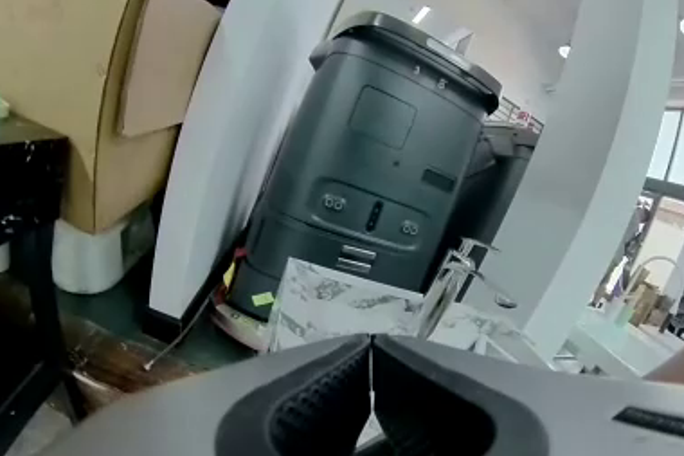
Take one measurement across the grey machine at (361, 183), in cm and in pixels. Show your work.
Physical size ~ 53.8 cm
Opposite edges: (276, 153), (451, 215)
Size in pixels = sqrt((451 - 276)**2 + (215 - 153)**2) = 186 px
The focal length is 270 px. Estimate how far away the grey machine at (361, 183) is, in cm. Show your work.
Depth = focal length * physical size / size in pixels = 270 * 53.8 / 186 = 78.1 cm
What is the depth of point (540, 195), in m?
0.635
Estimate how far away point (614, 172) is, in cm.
48.7
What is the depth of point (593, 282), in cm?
55.5
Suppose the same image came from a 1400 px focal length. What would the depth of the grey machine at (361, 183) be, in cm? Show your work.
Depth = focal length * physical size / size in pixels = 1400 * 53.8 / 186 = 404.9 cm
